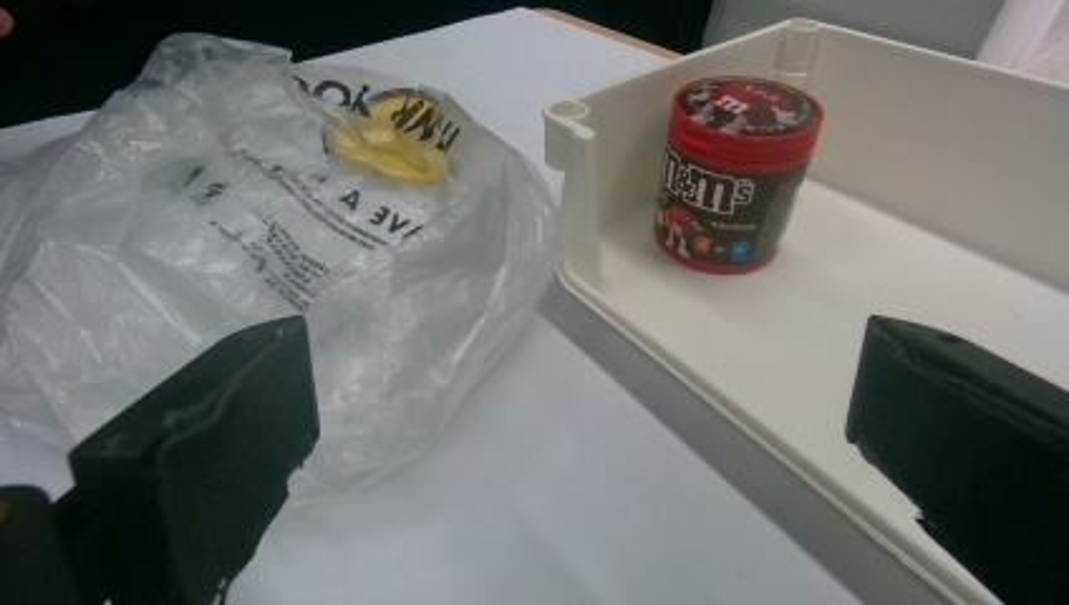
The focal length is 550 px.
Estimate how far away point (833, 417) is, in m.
0.212
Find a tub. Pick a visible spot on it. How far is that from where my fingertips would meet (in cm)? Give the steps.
Where the fingertips would meet: pixel (576, 333), depth ≈ 11.2 cm
Tub: pixel (734, 175), depth ≈ 23.0 cm
Forward = object depth - fingertip depth = 23.0 - 11.2 = 11.8 cm
Right of the fingertips ≈ 7.6 cm
Down from the fingertips ≈ -6.0 cm
Total distance = √(forward² + right² + down²) = √(11.8² + 7.6² + (-6.0)²) = 15.3 cm
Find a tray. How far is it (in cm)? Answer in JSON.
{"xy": [956, 139], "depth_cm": 26.9}
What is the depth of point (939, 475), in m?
0.072
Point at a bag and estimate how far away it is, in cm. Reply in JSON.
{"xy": [250, 238], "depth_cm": 28.5}
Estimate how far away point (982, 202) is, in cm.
27.0
